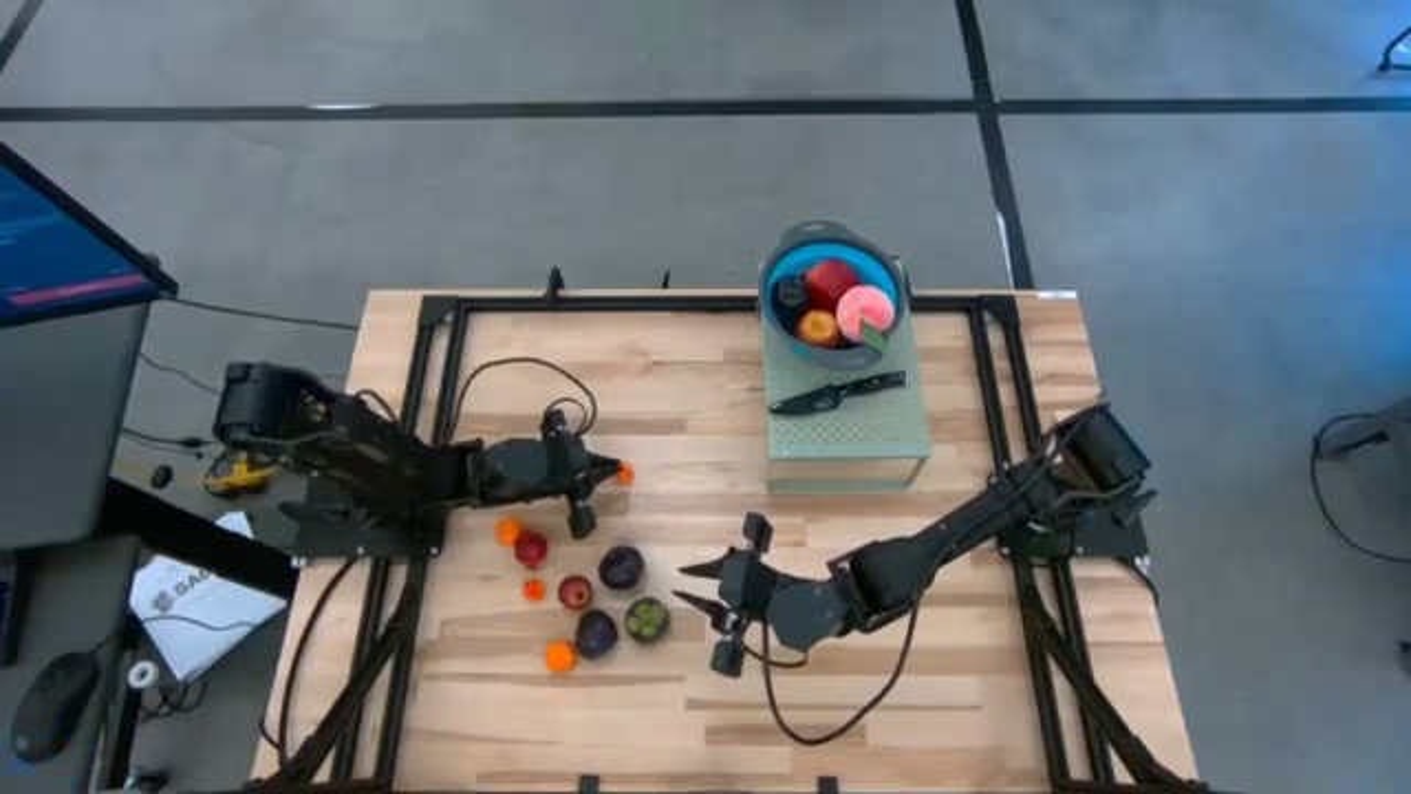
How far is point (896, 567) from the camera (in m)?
0.718
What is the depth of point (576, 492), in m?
0.959
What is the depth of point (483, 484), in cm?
87.4
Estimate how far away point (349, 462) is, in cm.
82.0
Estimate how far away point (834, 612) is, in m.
0.668
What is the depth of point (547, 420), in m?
0.987
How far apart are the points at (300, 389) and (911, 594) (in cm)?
66.5
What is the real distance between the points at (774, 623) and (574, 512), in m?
0.318
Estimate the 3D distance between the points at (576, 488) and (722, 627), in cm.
29.4
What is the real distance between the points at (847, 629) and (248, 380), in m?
0.654
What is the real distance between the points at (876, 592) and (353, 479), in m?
0.615
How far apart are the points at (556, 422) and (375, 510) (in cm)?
25.5
